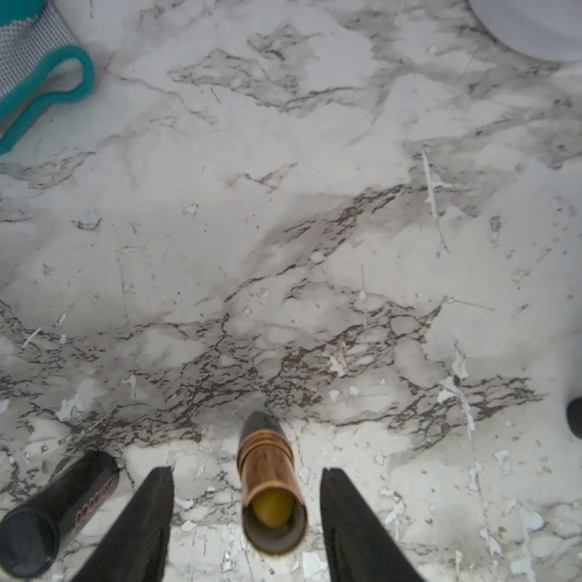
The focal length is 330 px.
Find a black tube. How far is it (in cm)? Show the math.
Pixel: (40, 526)
Edge pixels: (35, 494), (78, 530)
Size in pixels = √((78 - 35)² + (530 - 494)²) = 56 px
Actual size ≈ 1.8 cm
Distance = focal length × actual size / size in pixels = 330 × 1.8 / 56 = 10.6 cm
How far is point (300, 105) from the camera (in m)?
0.157
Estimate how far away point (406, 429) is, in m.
0.143
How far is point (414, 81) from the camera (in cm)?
15.7
